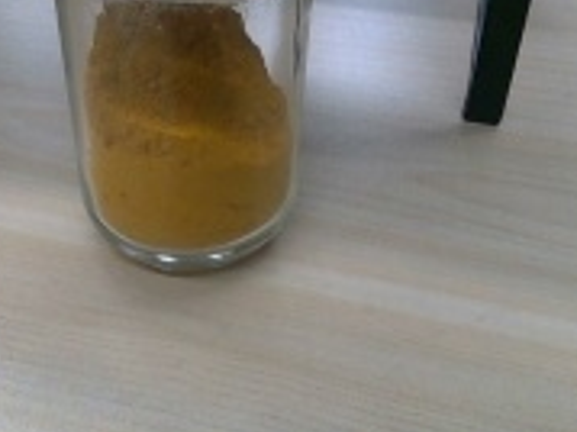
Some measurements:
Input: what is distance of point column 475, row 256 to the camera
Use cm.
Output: ~18.6 centimeters.
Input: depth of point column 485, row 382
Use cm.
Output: ~15.4 centimeters.
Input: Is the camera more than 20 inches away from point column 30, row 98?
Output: No.
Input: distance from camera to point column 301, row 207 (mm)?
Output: ~197 millimeters.
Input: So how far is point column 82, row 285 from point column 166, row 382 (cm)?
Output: ~3.6 centimeters.
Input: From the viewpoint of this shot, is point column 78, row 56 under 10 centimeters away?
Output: No.
